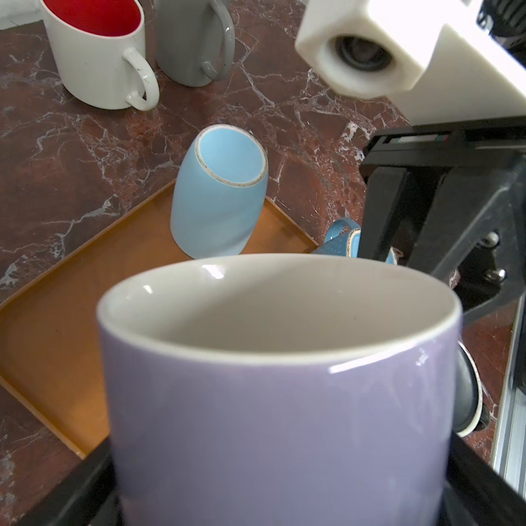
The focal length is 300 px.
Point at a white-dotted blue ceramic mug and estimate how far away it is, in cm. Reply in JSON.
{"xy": [222, 176], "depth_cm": 21.9}
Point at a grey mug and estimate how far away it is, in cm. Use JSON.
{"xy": [193, 23], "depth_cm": 32.0}
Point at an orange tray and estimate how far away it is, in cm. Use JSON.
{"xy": [38, 342], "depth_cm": 22.5}
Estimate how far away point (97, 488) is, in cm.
6.8
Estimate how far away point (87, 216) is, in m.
0.276
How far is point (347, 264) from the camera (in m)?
0.111
